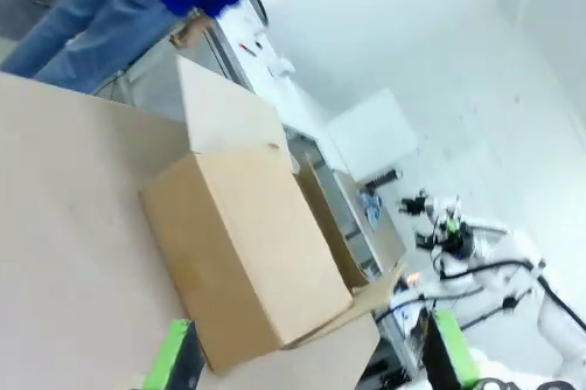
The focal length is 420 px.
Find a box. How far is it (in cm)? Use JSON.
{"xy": [256, 276], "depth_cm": 45.2}
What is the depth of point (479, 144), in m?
3.318
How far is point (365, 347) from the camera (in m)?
0.975
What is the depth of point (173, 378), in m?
0.109
